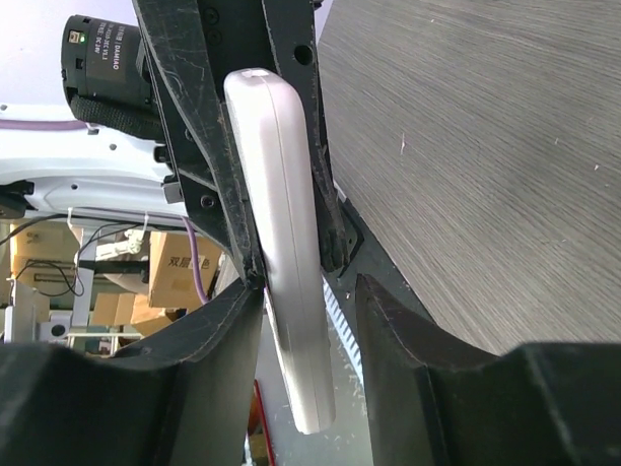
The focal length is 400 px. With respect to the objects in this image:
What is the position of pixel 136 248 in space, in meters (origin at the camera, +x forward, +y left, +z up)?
(1.321, 0.576, -0.050)

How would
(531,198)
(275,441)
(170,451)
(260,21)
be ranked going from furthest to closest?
(275,441), (531,198), (260,21), (170,451)

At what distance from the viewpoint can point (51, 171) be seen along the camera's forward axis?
13.60 inches

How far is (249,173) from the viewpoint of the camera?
0.357 ft

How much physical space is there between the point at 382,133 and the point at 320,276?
14.41 inches

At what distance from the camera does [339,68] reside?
1.851ft

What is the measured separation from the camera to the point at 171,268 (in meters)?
0.94

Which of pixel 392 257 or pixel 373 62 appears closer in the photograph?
pixel 392 257

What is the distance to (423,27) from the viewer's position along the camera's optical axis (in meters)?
0.41

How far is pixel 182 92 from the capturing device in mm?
134

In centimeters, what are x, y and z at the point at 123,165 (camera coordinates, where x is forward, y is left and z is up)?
(33.6, 15.8, 5.7)

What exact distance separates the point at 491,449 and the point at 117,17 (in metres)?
0.71

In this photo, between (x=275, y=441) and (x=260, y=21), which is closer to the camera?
(x=260, y=21)

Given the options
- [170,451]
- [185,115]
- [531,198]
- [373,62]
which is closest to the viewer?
[170,451]

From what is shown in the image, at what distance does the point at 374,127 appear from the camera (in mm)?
469

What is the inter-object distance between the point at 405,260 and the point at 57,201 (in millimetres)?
361

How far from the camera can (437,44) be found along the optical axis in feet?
1.27

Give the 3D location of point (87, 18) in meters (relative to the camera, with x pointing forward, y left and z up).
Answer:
(0.233, 0.131, 0.126)

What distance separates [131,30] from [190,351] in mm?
227

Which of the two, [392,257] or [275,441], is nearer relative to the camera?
[392,257]

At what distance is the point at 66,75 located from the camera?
0.23 m

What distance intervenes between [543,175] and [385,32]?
0.947ft

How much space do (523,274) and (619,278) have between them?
0.200 feet
